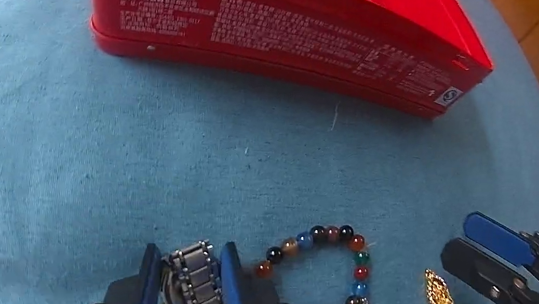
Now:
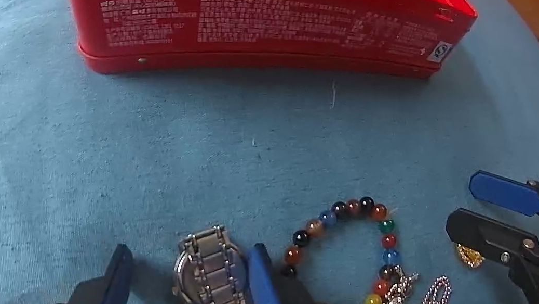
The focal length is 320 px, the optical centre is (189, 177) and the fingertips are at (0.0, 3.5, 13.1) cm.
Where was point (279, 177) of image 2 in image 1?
[265, 190]
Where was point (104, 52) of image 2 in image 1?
[115, 33]
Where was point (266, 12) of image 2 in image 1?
[284, 24]
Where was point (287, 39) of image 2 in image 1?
[300, 55]
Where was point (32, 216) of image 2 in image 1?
[14, 185]
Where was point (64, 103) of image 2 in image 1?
[65, 76]
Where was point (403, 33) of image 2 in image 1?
[416, 71]
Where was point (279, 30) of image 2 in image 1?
[293, 44]
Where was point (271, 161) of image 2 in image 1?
[260, 173]
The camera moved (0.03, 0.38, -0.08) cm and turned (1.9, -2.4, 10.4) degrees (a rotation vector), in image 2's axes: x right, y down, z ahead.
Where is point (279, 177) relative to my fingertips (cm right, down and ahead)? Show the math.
Same point in image 1: (265, 190)
Lens distortion: small
Corrected for the turn = (265, 190) rotated by (-1.9, 2.4, -10.4) degrees = (281, 185)
Shift in y = 185 − 177 = 8 px, too small to triangulate
Estimated depth ≈ 14.2 cm
Right of the camera = (x − centre x) × depth ÷ focal length = (279 − 189) × 14.2 ÷ 320 = 4.0 cm
Down from the camera = (y − centre y) × depth ÷ focal length = (177 − 177) × 14.2 ÷ 320 = 0.0 cm
Offset = (right, down, depth) − fingertips = (4.0, 0.0, 14.2) − (0.0, 3.5, 13.1) = (4.0, -3.5, 1.1) cm
Would closing now pinch that exact spot? no
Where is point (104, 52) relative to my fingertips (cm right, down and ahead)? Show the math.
Same point in image 1: (115, 33)
Lens distortion: too large to triangulate
Estimated depth ≈ 14.7 cm
Right of the camera ≈ -4.3 cm
Down from the camera ≈ -6.2 cm
Offset = (right, down, depth) − fingertips = (-4.3, -6.2, 14.7) − (0.0, 3.5, 13.1) = (-4.3, -9.7, 1.6) cm
Would closing now pinch that exact spot? no
